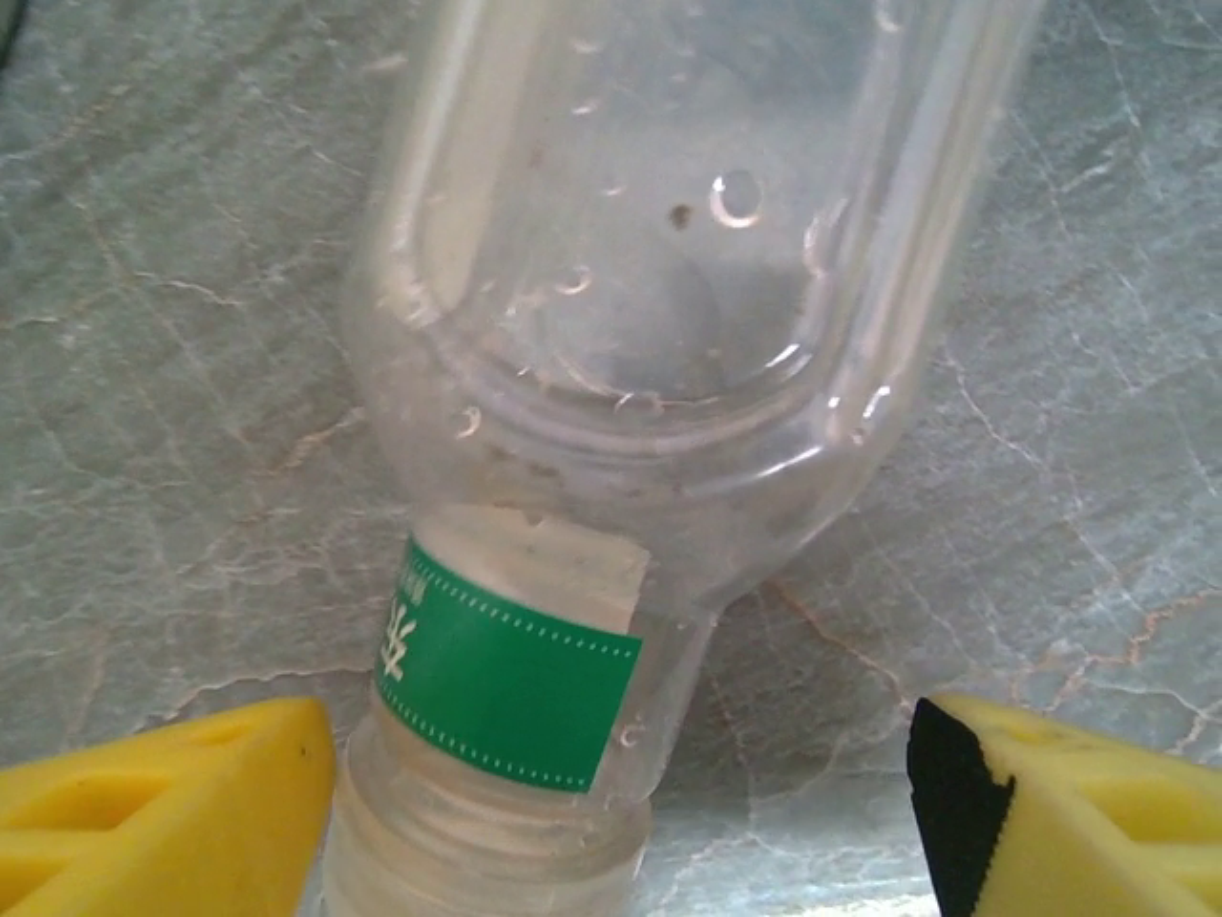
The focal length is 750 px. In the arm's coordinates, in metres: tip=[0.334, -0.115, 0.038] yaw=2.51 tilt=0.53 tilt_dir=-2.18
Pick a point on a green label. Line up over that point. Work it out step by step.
Green label: pixel (516, 688)
Where the gripper would land: (611, 738)
Offset right in the picture ≈ -0.009 m
Offset up in the picture ≈ 0.011 m
Picture right, in the arm's axes = (cos(yaw), sin(yaw)) = (cos(2.51), sin(2.51)) = (-0.807, 0.590)
Picture up, in the arm's axes = (-sin(yaw), cos(yaw)) = (-0.590, -0.807)
Move = offset right · picture right + offset up · picture up = -0.009 · (-0.807, 0.590) + 0.011 · (-0.590, -0.807) = (0.001, -0.014) m
New position = tip + move = (0.334, -0.115) + (0.001, -0.014) = (0.335, -0.129) m
Distance to move = √(0.001² + (-0.014)²) = 0.014 m
Lined up before moving (within 0.02 m)? 0.014 < 0.02, so yes
